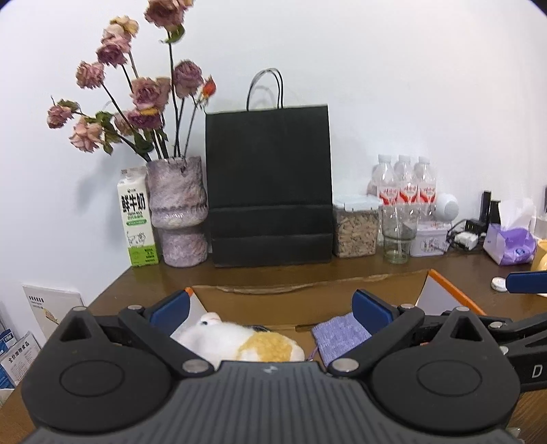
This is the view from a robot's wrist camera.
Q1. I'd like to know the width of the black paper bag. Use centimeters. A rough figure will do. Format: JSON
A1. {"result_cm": 25}

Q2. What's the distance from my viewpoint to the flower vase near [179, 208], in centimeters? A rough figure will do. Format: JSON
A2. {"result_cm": 50}

